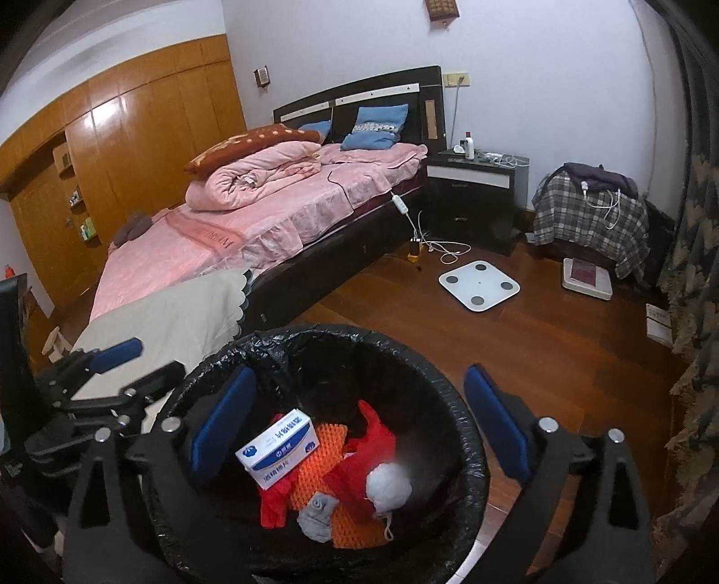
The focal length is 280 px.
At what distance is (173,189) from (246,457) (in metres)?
3.44

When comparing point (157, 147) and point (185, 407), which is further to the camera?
point (157, 147)

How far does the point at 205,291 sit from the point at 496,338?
90.0 centimetres

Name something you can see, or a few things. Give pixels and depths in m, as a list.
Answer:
- white-and-blue box (278, 449): 0.274 m
- dark nightstand (472, 202): 1.240 m
- blurred white crumpled ball (388, 487): 0.246 m
- red plastic bag (355, 472): 0.268 m
- white scale (478, 285): 1.113 m
- plaid-covered seat (588, 215): 0.899 m

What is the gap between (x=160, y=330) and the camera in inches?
16.69

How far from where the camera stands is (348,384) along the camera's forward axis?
0.34 m

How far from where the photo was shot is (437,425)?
23.4cm

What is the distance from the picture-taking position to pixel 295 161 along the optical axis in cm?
133.5

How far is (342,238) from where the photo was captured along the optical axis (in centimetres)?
122.0

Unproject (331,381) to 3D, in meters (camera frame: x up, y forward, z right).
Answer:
(-0.113, 0.345, -0.038)

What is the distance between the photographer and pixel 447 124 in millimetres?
1395

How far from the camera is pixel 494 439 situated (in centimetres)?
9.2

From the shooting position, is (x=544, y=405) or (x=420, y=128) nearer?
(x=544, y=405)

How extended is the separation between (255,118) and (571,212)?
332.4cm

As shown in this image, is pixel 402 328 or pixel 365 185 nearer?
pixel 402 328

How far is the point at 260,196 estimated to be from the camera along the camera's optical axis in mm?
1196

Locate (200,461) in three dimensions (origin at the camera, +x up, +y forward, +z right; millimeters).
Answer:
(-56, 69, -54)

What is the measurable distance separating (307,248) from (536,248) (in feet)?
3.98
